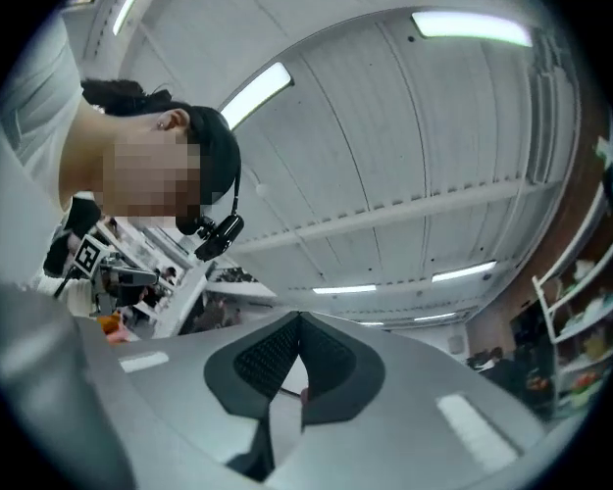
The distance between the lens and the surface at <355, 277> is 315.0 cm.
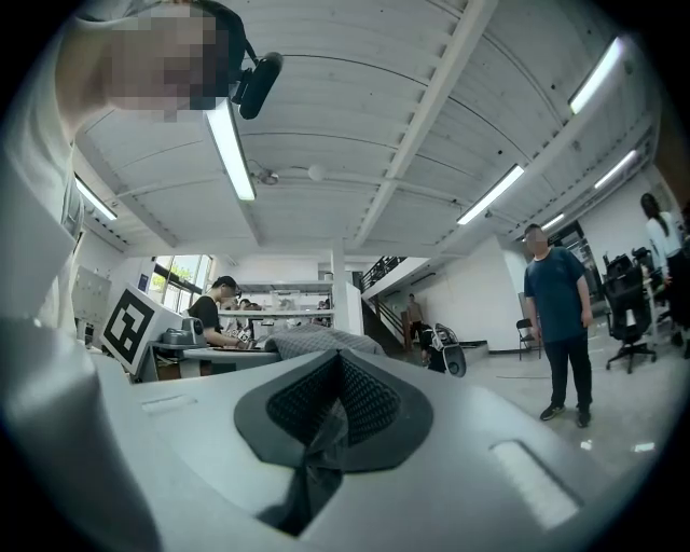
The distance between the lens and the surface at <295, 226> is 275.8 cm.
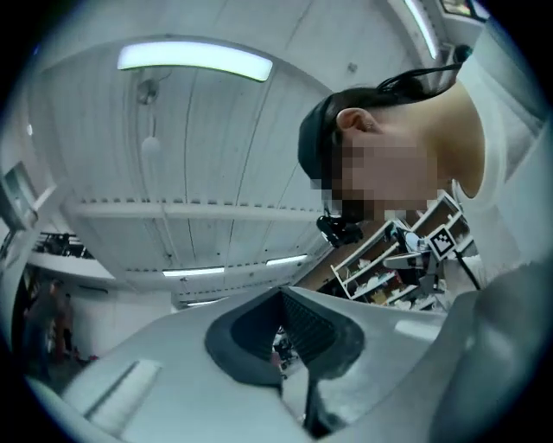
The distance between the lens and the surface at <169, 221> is 171.4 cm.
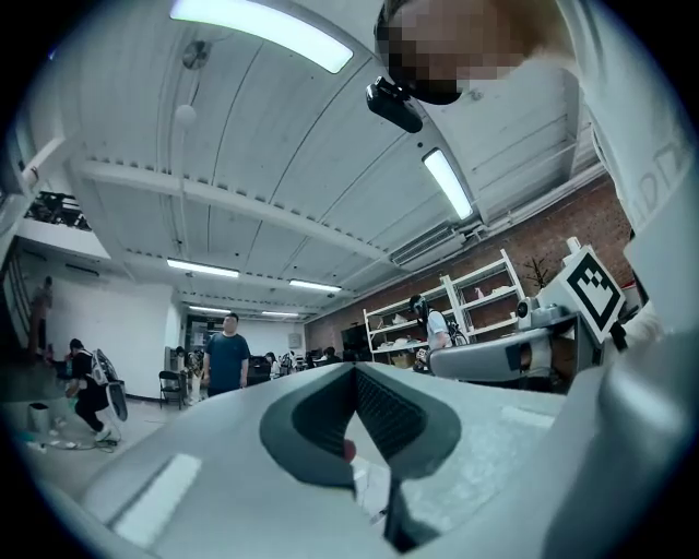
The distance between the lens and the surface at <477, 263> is 283.7 cm.
